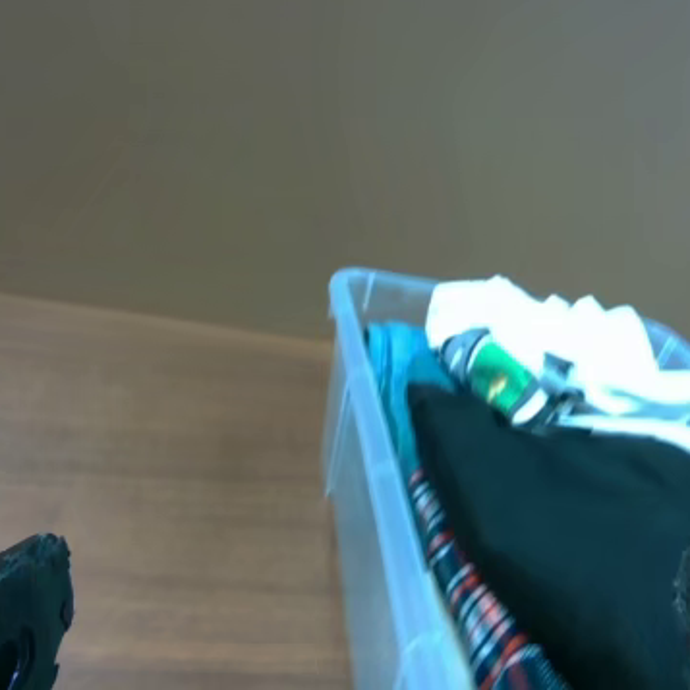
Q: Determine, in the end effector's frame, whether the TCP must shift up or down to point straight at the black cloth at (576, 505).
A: Down.
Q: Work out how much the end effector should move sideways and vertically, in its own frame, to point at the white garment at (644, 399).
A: Right by 14.7 cm, down by 10.8 cm.
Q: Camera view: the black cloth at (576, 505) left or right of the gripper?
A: Right.
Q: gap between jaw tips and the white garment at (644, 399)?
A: 29.2 cm.
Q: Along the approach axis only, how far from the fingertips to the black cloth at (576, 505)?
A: 14.5 cm.
